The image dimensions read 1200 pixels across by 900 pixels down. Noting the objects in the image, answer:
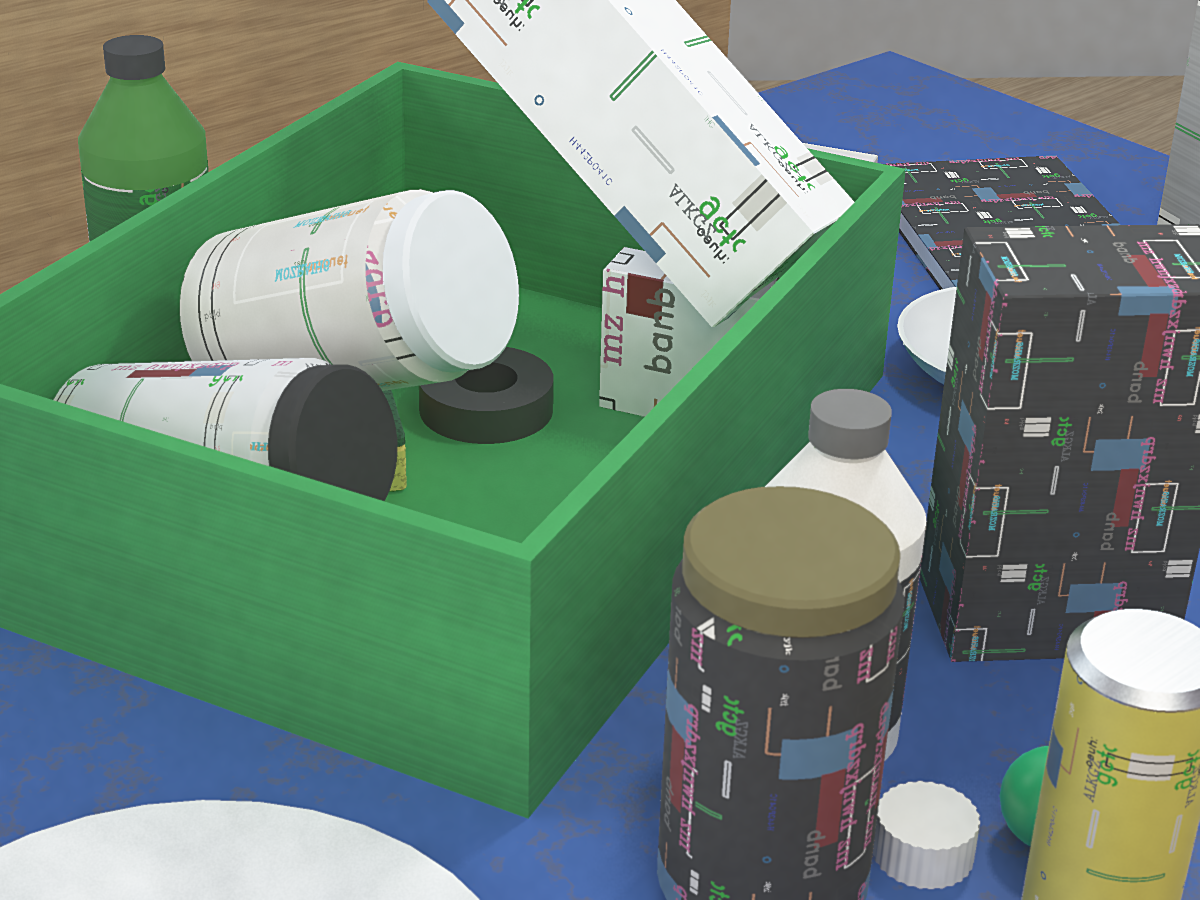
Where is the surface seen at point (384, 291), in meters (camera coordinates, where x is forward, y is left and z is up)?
(0.872, 0.092, 0.068)

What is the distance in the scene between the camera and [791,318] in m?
0.923

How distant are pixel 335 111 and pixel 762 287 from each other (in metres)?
0.258

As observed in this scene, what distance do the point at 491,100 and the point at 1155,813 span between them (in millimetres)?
597

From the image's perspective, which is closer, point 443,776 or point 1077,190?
point 443,776

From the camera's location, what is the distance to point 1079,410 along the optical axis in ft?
2.674

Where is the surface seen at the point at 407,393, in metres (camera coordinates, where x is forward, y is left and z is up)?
(1.058, 0.100, 0.029)

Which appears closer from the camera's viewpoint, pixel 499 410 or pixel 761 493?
pixel 761 493

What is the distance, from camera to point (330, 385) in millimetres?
848

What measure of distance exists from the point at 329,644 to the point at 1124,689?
1.007 ft

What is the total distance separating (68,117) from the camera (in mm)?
1290

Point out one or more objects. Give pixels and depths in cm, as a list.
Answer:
- jar (359,289): 87.3 cm

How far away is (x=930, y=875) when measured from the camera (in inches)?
29.69

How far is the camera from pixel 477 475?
991 mm

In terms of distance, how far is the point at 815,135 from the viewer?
1378 mm

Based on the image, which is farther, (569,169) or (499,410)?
(569,169)

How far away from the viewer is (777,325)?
0.908 meters

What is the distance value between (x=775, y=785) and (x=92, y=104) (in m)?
0.797
